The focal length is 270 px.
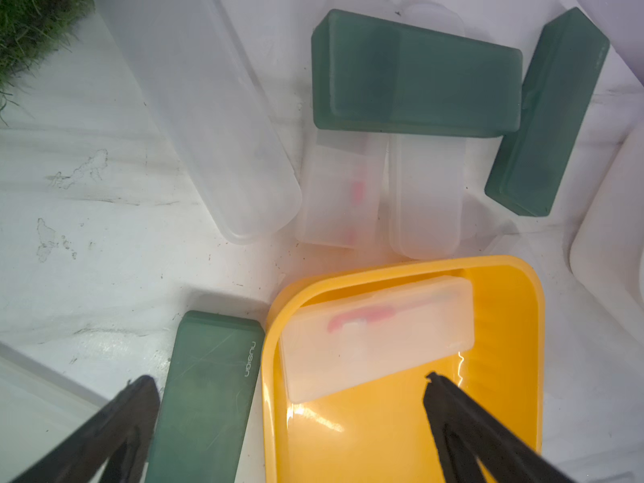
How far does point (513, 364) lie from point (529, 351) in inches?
0.85

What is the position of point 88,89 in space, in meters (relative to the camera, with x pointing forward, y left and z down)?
(0.178, 0.168, -0.103)

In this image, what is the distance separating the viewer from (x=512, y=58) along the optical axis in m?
0.252

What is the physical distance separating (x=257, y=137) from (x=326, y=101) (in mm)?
67

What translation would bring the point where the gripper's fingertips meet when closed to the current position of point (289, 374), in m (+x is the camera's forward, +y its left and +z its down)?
(0.125, 0.019, 0.053)

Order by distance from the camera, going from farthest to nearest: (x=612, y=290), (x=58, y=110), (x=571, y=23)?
(x=612, y=290), (x=571, y=23), (x=58, y=110)

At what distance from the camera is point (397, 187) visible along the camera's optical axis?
0.870 feet

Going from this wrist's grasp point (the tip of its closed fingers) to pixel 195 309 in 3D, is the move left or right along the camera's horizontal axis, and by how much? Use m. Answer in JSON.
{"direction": "left", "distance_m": 0.097}

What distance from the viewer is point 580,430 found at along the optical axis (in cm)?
42.1

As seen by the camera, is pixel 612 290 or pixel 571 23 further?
pixel 612 290

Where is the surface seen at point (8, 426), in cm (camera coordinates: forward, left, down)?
(17.7, 22.8, 12.6)

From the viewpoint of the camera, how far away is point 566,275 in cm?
37.9

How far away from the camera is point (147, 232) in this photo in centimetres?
20.0

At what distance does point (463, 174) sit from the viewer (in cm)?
28.5

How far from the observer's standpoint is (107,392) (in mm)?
199

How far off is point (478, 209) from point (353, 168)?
0.554ft

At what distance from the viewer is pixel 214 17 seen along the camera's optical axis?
0.666 ft

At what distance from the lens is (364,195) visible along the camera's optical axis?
0.806 feet

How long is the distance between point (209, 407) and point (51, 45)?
0.269 metres

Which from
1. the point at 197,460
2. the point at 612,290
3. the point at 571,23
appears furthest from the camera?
the point at 612,290

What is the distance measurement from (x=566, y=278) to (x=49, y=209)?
21.64 inches

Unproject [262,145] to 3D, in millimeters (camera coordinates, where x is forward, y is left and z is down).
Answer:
(225, 51, -76)

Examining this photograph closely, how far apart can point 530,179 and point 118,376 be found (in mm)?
424

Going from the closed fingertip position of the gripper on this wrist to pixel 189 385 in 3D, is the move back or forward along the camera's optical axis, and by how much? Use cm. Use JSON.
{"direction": "forward", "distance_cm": 10.1}

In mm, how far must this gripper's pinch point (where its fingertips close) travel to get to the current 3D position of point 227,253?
152

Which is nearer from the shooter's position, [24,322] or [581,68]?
[24,322]

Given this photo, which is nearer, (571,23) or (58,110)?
(58,110)
